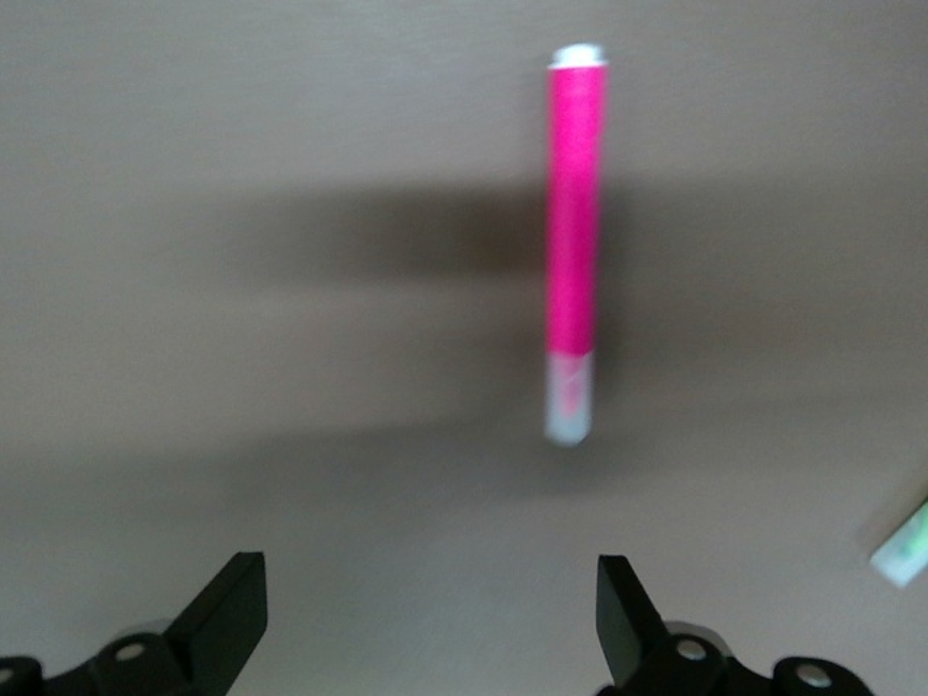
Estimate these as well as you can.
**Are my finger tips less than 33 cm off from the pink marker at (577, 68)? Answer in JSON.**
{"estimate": true}

